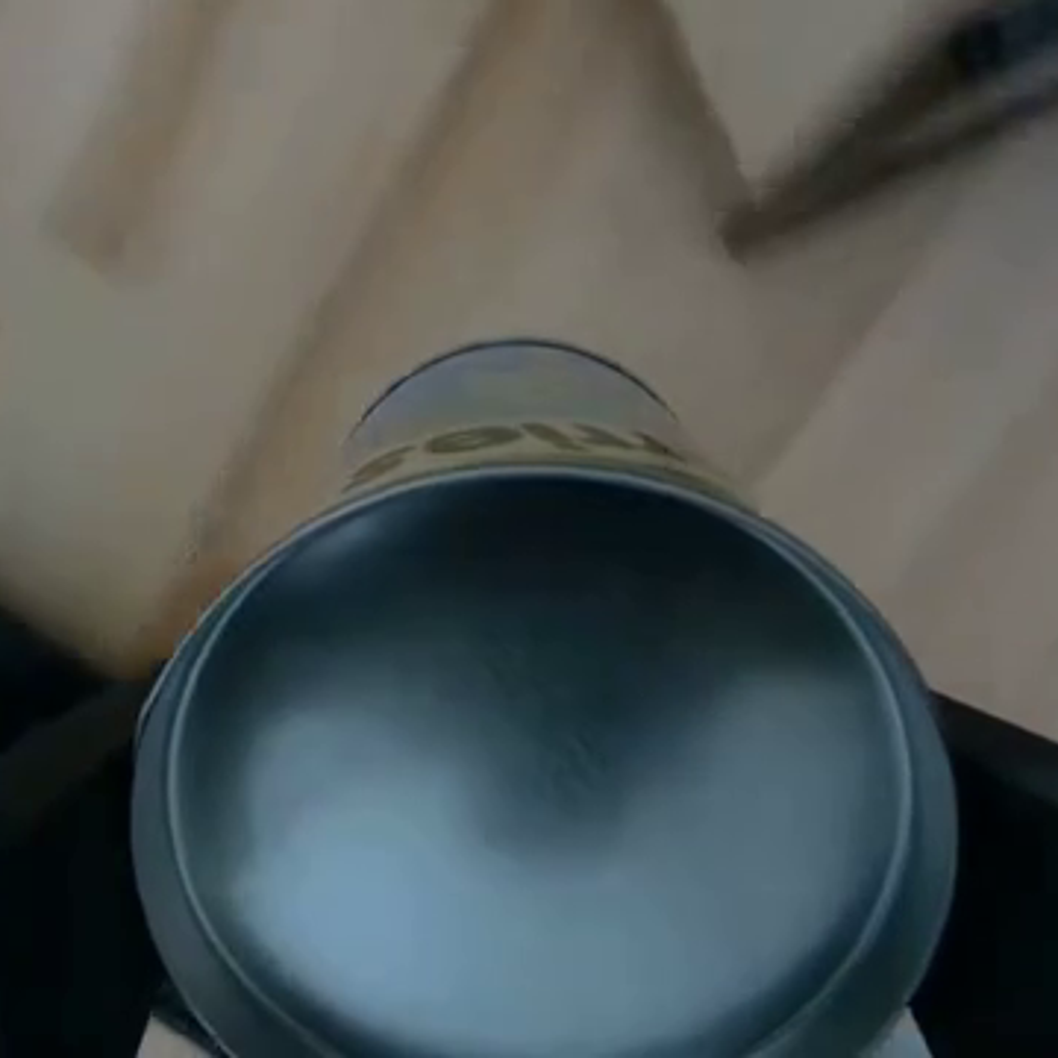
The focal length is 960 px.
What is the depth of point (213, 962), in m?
0.084
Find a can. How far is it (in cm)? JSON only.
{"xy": [545, 792], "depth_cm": 8.4}
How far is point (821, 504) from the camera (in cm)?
26.4
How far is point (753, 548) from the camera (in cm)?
7.8
